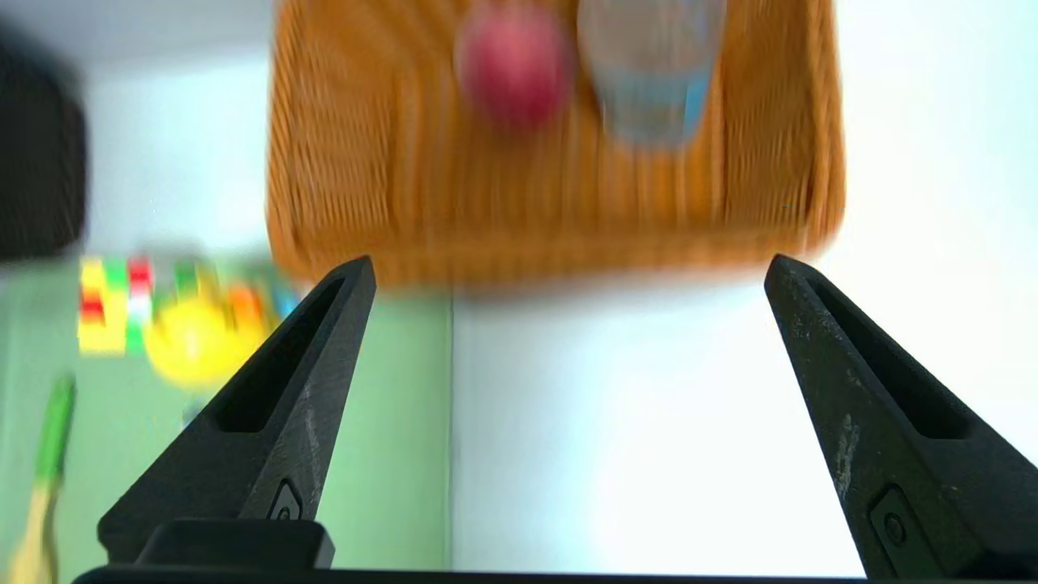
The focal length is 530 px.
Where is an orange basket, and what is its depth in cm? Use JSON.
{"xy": [473, 208], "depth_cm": 34.4}
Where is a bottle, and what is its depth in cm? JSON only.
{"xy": [646, 114], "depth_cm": 30.8}
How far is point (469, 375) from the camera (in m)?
0.35
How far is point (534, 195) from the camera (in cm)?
33.9
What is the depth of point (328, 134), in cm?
31.6
